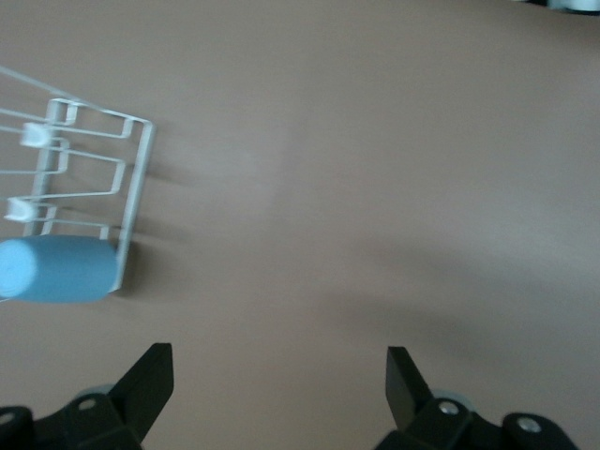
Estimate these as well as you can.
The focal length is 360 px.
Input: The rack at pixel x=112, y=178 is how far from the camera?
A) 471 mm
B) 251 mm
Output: A
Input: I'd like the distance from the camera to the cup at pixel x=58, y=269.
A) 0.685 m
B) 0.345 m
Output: B
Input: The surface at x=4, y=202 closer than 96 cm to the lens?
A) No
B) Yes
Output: B
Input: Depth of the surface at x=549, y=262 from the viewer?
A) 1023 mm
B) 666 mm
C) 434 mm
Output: C
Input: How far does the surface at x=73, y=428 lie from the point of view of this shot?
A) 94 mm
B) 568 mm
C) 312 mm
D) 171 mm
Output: A
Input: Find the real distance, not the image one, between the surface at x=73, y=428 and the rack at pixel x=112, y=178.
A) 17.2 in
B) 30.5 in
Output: A
